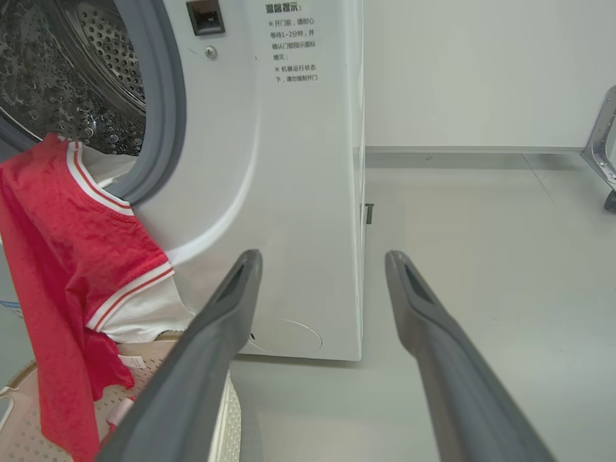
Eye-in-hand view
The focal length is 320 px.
Operator: From where this photo was taken, how far away is pixel x=99, y=56, in millimeters?
Robot: Roughly 624 mm from the viewpoint.
Operator: Would pixel x=79, y=233 be farther from the viewpoint than pixel x=316, y=18? Answer yes or no.
Robot: Yes.
Operator: Say how far pixel x=305, y=318 is from pixel x=99, y=56. Answer in millimeters.
Robot: About 645 mm apart.
Operator: Who's farther from the camera here, pixel x=82, y=389 or pixel x=550, y=99?
Robot: That's pixel x=550, y=99.
Operator: Find out if pixel x=305, y=318 is farther than 700 mm from the camera
Answer yes or no.
Robot: No.
